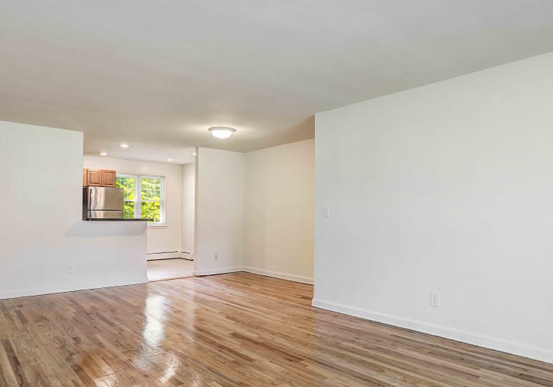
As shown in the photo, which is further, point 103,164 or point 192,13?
point 103,164

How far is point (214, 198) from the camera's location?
7386mm

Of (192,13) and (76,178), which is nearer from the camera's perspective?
(192,13)

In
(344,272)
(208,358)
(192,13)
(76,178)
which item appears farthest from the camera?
(76,178)

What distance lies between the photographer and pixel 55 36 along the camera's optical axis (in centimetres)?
279

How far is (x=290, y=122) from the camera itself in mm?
5380

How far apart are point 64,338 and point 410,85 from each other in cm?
407

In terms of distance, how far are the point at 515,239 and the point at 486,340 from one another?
2.99 feet

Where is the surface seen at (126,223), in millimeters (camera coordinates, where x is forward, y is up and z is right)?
(6311, -505, -2468)

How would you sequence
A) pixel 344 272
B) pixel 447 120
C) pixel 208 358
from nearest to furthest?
pixel 208 358 < pixel 447 120 < pixel 344 272

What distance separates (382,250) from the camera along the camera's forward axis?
4264 mm

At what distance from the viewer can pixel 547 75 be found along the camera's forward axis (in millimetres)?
3283

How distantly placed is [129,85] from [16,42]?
1077 millimetres

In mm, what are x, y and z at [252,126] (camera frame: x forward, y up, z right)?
(5585, 939, -353)

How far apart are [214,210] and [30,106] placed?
3594mm

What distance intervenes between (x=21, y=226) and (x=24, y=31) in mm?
3531

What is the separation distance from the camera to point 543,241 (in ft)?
10.6

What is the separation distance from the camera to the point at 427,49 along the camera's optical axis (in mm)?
3159

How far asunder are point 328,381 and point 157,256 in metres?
7.57

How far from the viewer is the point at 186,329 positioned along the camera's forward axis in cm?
377

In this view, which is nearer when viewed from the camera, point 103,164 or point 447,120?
point 447,120

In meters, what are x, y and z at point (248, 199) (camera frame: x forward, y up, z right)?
(7.79, -0.13, -0.57)

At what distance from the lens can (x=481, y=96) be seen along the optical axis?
3624mm
